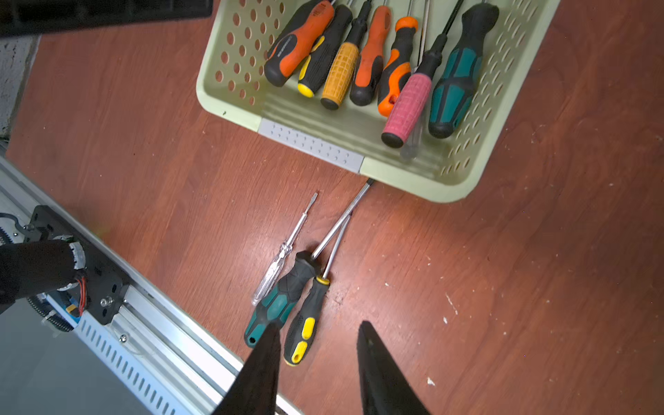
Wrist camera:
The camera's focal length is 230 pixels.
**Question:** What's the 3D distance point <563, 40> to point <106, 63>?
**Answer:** 53.7 centimetres

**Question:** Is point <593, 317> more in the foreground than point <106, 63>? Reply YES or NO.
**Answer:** YES

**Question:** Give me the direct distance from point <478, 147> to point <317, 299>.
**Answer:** 17.8 centimetres

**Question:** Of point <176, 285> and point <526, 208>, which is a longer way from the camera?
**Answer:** point <176, 285>

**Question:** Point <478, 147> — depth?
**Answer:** 13.8 centimetres

